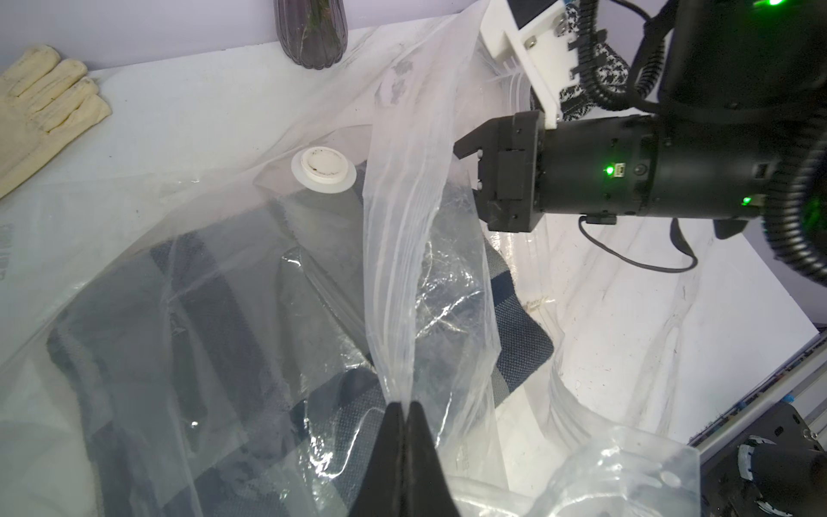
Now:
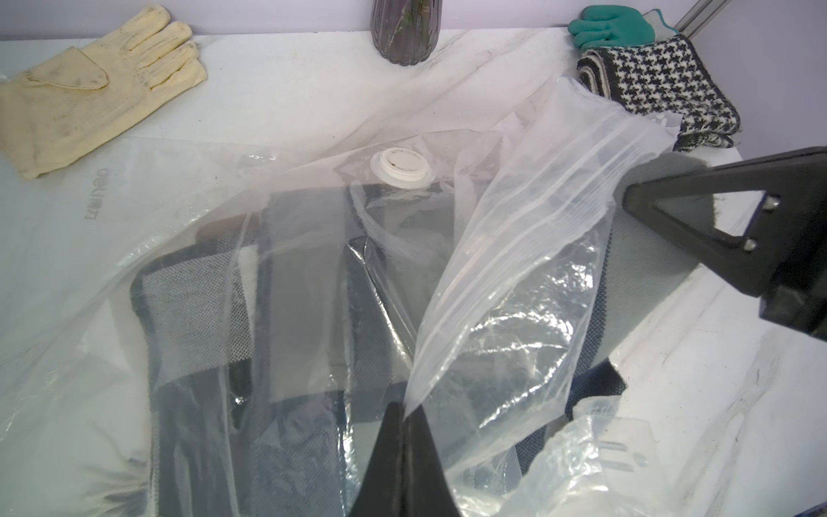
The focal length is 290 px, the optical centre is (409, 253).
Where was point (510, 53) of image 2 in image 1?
[421, 42]
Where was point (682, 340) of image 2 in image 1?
[616, 274]
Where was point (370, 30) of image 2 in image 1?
[278, 40]
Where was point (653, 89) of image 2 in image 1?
hidden
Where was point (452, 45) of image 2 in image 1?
[364, 43]
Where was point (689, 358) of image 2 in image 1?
[625, 289]
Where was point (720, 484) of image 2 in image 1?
[667, 393]
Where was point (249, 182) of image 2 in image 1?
[174, 209]
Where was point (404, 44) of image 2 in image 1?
[315, 48]
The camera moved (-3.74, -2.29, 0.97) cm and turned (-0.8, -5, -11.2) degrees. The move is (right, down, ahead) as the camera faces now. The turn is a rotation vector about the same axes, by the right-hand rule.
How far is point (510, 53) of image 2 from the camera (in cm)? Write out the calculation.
Same point in image 1: (421, 42)
Lens distortion: small, but non-square pixels can throw off triangulation
Depth by eye ≈ 48.7 cm
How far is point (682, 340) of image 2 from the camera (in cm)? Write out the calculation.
Same point in image 1: (616, 274)
Lens distortion: small
Without the rotation = (616, 274) rotated by (0.8, 5, 11.2) degrees = (648, 316)
Parallax in x = 648 - 682 = -34 px
Pixels from centre = 648 - 409 = 239 px
Depth = (focal length * move right - pixels from centre * move ahead) / parallax = (290 * (-3.74) - 239 * 0.97) / (-34) = (-1084.6 - 231.83) / (-34) = -1316.43 / (-34) = 38.7 cm
